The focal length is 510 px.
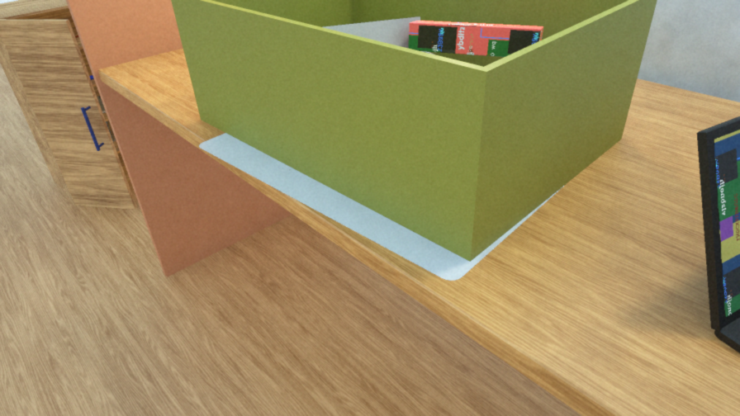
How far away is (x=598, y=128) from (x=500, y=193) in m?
0.24

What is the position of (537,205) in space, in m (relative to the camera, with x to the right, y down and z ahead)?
(0.215, -0.003, 0.658)

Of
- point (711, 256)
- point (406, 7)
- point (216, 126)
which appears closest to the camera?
point (711, 256)

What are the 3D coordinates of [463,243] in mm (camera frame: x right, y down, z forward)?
(105, 39, 572)

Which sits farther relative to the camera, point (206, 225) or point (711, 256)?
point (206, 225)

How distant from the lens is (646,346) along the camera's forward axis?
0.47 meters

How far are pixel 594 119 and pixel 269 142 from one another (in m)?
0.47

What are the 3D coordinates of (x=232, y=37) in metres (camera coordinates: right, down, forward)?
(-0.198, -0.246, 0.737)

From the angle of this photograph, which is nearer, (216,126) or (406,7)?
(216,126)

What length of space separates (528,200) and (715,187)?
0.22m

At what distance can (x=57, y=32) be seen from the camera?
1.53 m

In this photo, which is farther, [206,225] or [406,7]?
[206,225]

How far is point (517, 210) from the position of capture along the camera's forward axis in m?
0.62

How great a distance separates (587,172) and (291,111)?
0.42 meters

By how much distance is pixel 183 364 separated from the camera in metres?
1.29

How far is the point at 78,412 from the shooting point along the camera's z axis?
1185 mm

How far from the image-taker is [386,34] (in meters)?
0.78

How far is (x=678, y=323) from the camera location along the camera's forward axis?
1.610 ft

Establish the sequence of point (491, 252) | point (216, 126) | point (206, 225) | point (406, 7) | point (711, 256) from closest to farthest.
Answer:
1. point (711, 256)
2. point (491, 252)
3. point (216, 126)
4. point (406, 7)
5. point (206, 225)

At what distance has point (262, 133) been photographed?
0.80 metres

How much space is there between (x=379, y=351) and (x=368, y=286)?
0.24 meters

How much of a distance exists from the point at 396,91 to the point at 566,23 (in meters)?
0.39

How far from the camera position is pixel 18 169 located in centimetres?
219.0
